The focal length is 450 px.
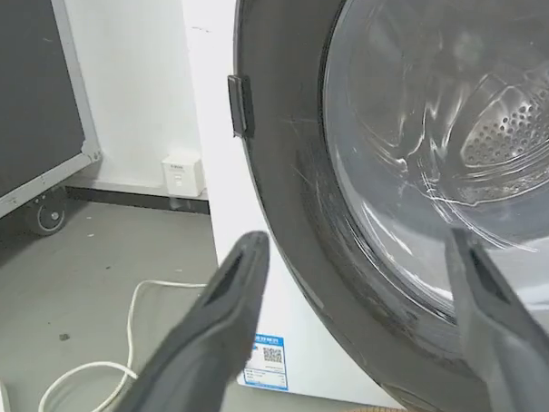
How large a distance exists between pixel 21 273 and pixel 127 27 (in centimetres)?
59.3

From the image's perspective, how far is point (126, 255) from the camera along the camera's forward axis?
3.626ft

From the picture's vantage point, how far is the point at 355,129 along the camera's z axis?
0.46 metres

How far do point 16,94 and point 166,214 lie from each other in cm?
42.1

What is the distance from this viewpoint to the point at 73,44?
3.757ft

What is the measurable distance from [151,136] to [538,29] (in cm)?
99.0

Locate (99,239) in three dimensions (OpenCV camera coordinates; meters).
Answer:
(-0.419, 0.083, 1.180)

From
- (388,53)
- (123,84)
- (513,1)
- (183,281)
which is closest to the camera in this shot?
(513,1)

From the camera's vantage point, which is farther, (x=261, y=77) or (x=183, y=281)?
(x=183, y=281)

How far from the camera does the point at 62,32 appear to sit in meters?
1.11

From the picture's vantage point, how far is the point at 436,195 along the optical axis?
0.48 metres

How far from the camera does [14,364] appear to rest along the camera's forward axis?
32.65 inches

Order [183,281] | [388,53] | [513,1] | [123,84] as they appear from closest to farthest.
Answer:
[513,1], [388,53], [183,281], [123,84]

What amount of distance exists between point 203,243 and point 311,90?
730mm

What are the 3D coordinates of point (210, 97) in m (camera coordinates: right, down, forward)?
(-0.063, -0.110, 0.476)

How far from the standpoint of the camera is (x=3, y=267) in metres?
1.11

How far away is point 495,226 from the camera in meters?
0.46

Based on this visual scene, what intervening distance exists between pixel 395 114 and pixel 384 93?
0.03 metres

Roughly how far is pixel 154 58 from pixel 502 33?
87.5cm

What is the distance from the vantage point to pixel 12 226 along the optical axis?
4.101 feet

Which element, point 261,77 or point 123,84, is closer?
point 261,77

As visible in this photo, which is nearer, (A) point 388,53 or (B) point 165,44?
(A) point 388,53

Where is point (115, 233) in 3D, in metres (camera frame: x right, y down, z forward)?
(-0.387, 0.071, 1.197)
